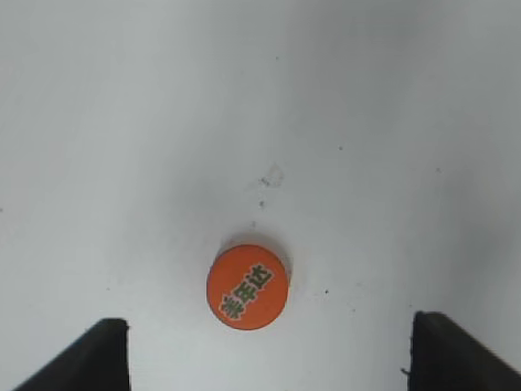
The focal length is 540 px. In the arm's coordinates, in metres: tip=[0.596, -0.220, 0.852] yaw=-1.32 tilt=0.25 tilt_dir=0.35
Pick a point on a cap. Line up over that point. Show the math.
Cap: at (246, 285)
Where the gripper would land: (274, 289)
Offset right in the picture ≈ -0.009 m
Offset up in the picture ≈ 0.002 m
Picture right, in the arm's axes = (cos(yaw), sin(yaw)) = (cos(-1.32), sin(-1.32)) = (0.248, -0.969)
Picture up, in the arm's axes = (-sin(yaw), cos(yaw)) = (0.969, 0.248)
Move = offset right × picture right + offset up × picture up = -0.009 × (0.248, -0.969) + 0.002 × (0.969, 0.248) = (0.000, 0.009) m
Goal = tip + move = (0.596, -0.220) + (0.000, 0.009) = (0.596, -0.211) m
Length of the move = √(0.000² + 0.009²) = 0.009 m
Already lined up (within 0.02 m)? 0.009 < 0.02, so yes
